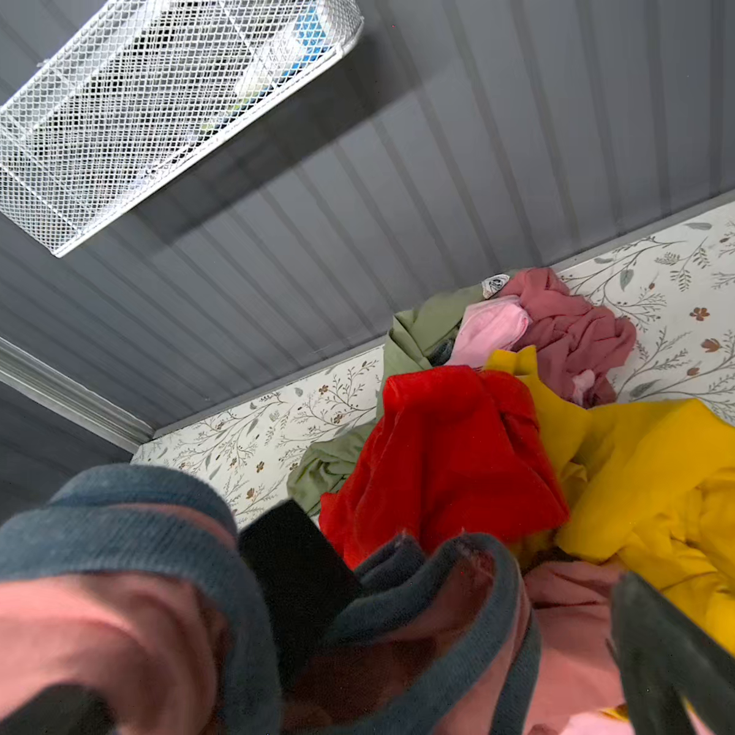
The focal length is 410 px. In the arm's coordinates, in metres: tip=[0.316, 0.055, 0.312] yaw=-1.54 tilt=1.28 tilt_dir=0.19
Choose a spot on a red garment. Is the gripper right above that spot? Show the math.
Red garment: pixel (448, 457)
Where the gripper would land: (611, 721)
Offset right in the picture: about -0.049 m
Offset up in the picture: about 0.134 m
Picture right, in the arm's axes = (cos(yaw), sin(yaw)) = (cos(-1.54), sin(-1.54)) = (0.031, -1.000)
Picture up, in the arm's axes = (-sin(yaw), cos(yaw)) = (1.000, 0.031)
Move = offset right * picture right + offset up * picture up = -0.049 * (0.031, -1.000) + 0.134 * (1.000, 0.031) = (0.132, 0.053) m
New position = tip + move = (0.316, 0.055) + (0.132, 0.053) = (0.448, 0.108) m
Distance to move = sqrt(0.132^2 + 0.053^2) = 0.142 m
Lined up (within 0.02 m)? 0.142 >= 0.02, so no
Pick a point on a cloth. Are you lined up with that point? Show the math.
Cloth: pixel (98, 636)
Where the gripper would land: (611, 721)
Offset right in the picture: about -0.038 m
Offset up in the picture: about -0.011 m, ignoring height (the point only appears above the landing spot because of the viewpoint)
Picture right, in the arm's axes = (cos(yaw), sin(yaw)) = (cos(-1.54), sin(-1.54)) = (0.031, -1.000)
Picture up, in the arm's axes = (-sin(yaw), cos(yaw)) = (1.000, 0.031)
Move = offset right * picture right + offset up * picture up = -0.038 * (0.031, -1.000) + (-0.011) * (1.000, 0.031) = (-0.012, 0.038) m
New position = tip + move = (0.316, 0.055) + (-0.012, 0.038) = (0.304, 0.093) m
Distance to move = sqrt((-0.012)^2 + 0.038^2) = 0.040 m
Lined up (within 0.02 m)? 0.040 >= 0.02, so no
